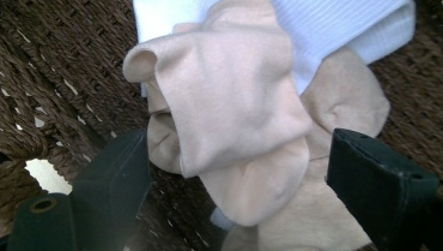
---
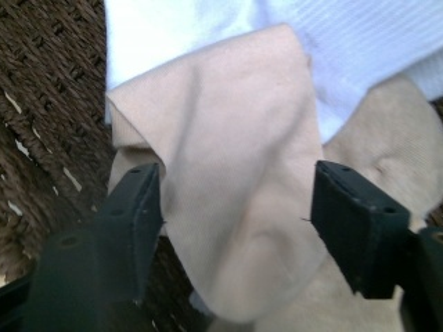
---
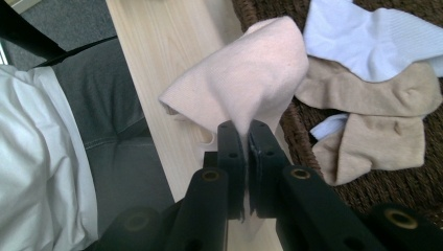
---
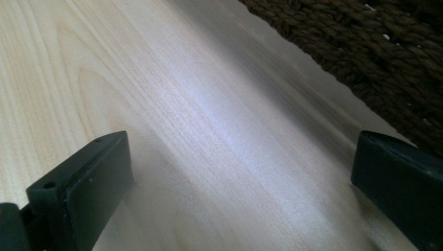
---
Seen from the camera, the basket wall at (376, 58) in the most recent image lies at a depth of 0.093 m.
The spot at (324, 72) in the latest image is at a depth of 0.120 m.
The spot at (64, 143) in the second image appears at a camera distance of 0.157 m.
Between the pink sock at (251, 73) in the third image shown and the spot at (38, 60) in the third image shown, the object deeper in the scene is the spot at (38, 60) in the third image shown.
